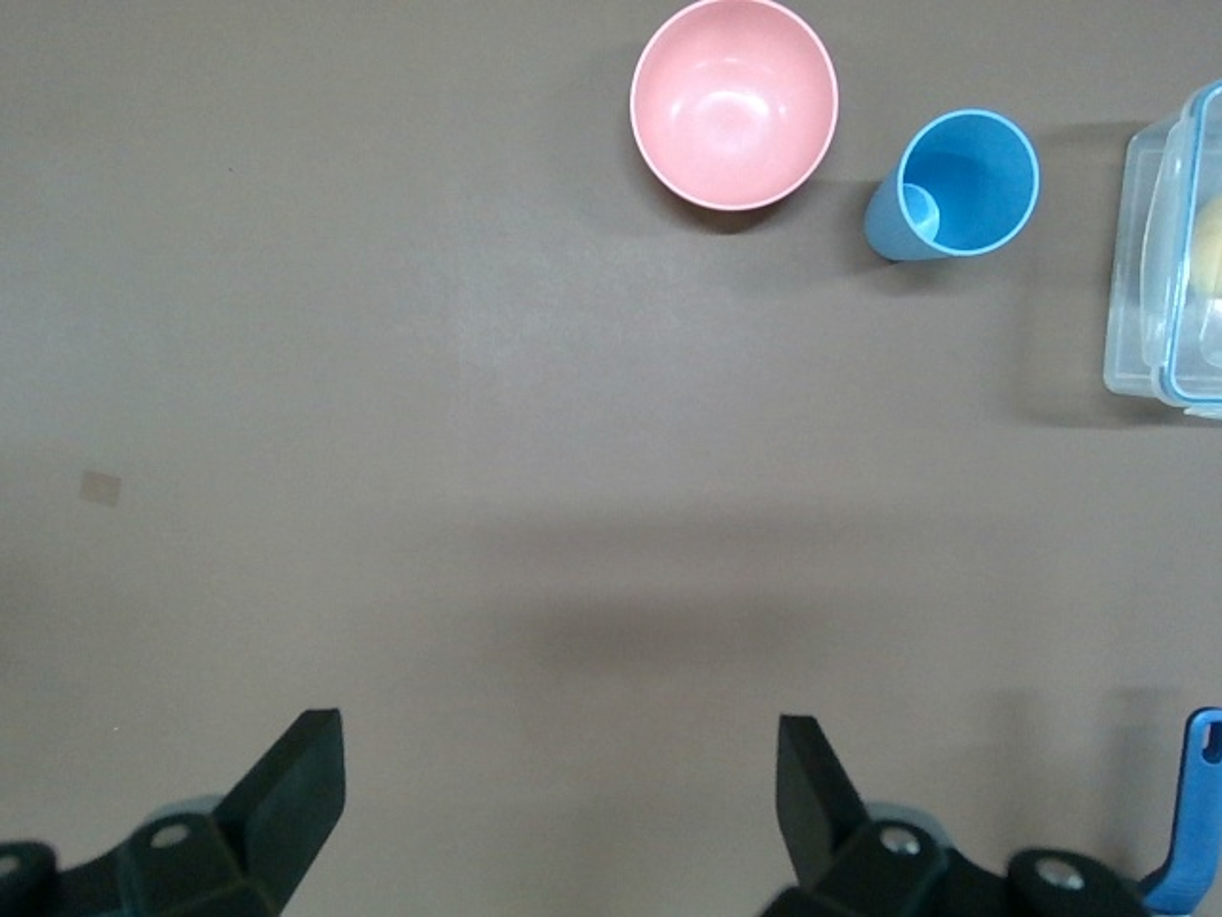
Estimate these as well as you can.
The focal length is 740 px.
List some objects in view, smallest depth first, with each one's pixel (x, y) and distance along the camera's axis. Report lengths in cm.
1. clear plastic container: [1163, 342], 48.1 cm
2. blue cup: [967, 182], 49.2 cm
3. pink bowl: [734, 104], 51.9 cm

